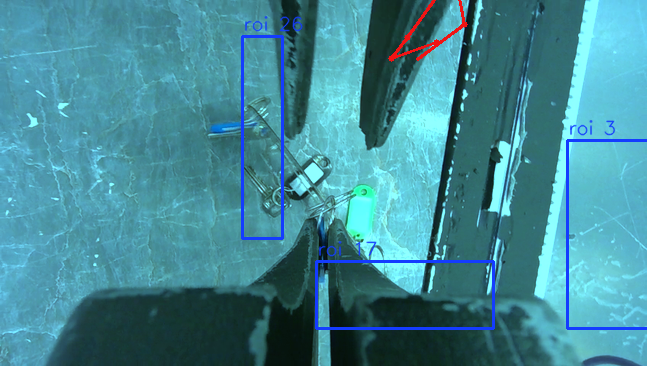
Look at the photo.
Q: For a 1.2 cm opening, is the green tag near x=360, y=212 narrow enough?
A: nope
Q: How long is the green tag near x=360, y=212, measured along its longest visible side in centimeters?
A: about 5.2 cm
